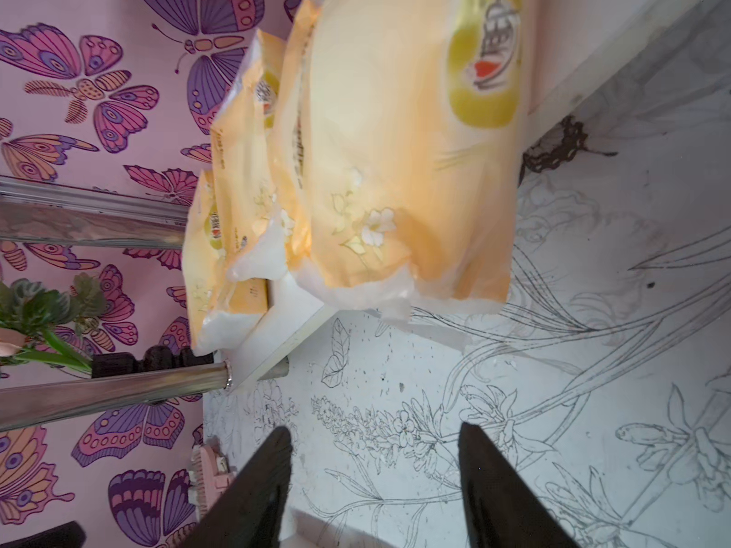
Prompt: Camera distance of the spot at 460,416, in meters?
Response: 0.187 m

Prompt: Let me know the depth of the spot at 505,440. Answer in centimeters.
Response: 16.5 cm

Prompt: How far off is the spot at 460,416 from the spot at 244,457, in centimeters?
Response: 41.0 cm

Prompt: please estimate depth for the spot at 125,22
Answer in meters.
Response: 0.408 m

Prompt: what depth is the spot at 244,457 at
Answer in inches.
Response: 18.5 in

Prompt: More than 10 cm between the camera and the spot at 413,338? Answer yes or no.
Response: yes

